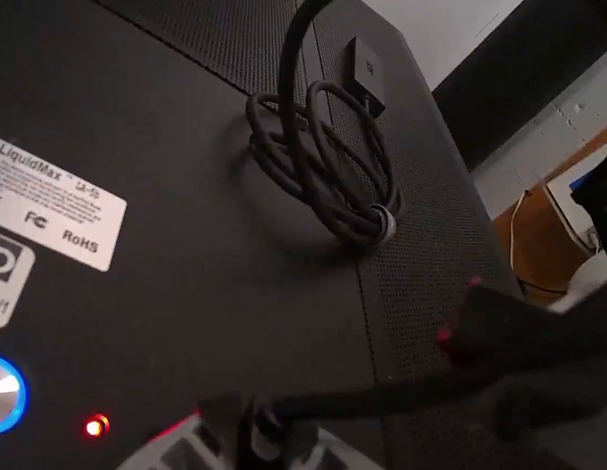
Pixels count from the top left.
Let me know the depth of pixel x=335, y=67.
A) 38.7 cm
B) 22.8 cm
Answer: A
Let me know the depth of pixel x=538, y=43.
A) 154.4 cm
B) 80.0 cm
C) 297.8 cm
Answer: A
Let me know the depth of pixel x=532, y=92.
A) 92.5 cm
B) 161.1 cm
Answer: B
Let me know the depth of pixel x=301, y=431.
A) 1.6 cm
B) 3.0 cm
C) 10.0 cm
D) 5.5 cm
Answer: C
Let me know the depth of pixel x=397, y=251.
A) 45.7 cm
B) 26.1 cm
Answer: B
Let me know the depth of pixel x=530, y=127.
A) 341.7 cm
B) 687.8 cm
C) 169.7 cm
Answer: C
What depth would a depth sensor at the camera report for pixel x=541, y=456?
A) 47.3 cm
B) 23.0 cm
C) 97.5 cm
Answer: B
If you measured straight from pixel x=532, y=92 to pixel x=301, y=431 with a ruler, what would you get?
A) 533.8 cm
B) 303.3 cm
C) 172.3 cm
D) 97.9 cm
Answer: C
